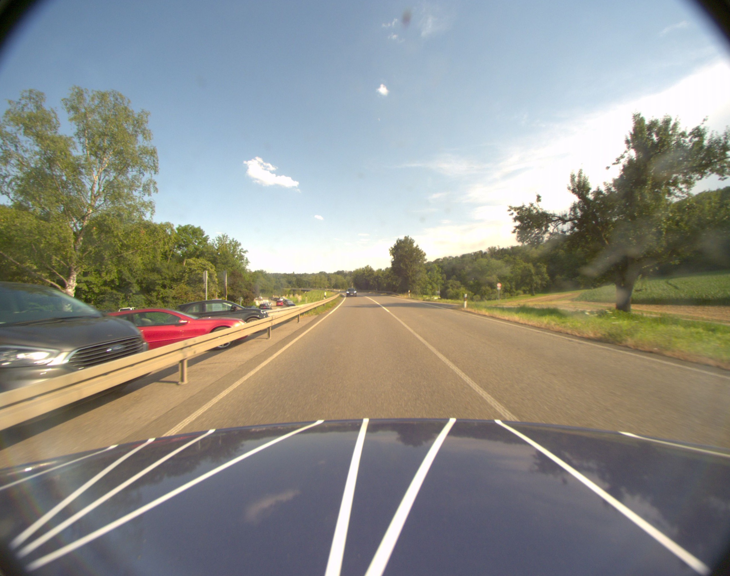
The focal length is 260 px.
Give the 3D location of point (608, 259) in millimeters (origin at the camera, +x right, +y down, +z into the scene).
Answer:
(15677, -2058, 16633)

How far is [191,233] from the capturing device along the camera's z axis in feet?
188

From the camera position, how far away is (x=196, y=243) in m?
58.2

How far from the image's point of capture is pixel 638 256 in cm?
1532

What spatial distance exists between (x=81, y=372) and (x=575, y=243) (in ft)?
84.6

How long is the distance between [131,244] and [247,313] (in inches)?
560

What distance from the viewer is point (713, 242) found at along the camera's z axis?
513 inches

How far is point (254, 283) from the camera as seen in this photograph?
192 ft

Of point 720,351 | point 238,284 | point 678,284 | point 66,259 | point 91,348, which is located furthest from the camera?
point 678,284

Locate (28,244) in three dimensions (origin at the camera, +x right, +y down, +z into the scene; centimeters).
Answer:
(-1715, -234, 1300)

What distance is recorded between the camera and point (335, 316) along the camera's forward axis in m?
15.2

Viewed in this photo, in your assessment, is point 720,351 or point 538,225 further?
point 538,225

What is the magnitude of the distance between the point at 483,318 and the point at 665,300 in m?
56.6

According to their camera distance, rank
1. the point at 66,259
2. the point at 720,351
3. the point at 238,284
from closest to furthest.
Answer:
the point at 720,351 → the point at 66,259 → the point at 238,284

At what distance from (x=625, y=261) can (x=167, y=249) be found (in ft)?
94.6

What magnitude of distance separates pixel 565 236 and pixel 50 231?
1227 inches

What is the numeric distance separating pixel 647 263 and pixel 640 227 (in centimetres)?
235

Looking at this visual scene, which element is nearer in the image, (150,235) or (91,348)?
(91,348)

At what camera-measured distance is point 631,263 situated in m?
15.1

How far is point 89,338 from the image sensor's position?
3.44 m

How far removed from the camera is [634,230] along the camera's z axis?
14.2 meters

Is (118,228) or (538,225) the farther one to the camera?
(538,225)

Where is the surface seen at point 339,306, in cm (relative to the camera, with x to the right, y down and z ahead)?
(-257, 143, 2414)
